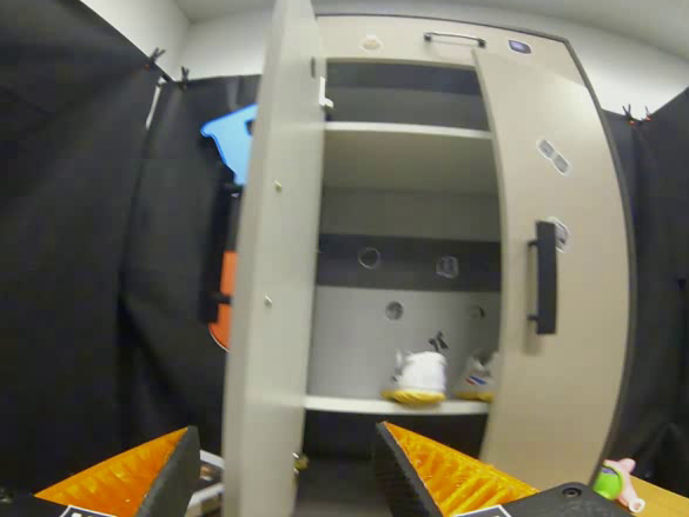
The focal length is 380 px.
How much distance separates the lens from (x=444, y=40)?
540 mm

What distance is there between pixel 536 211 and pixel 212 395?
0.838m

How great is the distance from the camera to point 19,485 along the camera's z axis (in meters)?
0.460

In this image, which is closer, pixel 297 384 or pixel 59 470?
pixel 297 384

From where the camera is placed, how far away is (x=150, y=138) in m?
1.009

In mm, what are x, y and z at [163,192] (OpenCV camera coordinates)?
(-506, -216, 960)

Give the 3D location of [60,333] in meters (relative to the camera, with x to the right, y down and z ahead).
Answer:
(-0.662, 0.202, 0.686)

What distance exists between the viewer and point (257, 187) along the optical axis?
0.805 ft

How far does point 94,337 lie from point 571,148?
1.098 metres

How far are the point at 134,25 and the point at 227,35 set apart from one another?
1.685 feet

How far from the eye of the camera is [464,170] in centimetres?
63.3

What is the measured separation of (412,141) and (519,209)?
21.8cm

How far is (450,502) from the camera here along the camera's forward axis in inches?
3.36

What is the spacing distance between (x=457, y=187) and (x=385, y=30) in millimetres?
368

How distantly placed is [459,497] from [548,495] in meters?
0.028

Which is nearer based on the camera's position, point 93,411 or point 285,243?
point 285,243

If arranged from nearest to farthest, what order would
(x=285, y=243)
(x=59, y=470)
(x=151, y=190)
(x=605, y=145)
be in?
1. (x=285, y=243)
2. (x=605, y=145)
3. (x=59, y=470)
4. (x=151, y=190)

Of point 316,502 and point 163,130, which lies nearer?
point 316,502

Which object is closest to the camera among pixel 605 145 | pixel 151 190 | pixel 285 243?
pixel 285 243

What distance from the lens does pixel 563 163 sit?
1.432 ft

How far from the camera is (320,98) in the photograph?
507 millimetres

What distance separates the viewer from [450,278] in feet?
2.382

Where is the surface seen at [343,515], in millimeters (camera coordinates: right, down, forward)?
(15, 466, 474)
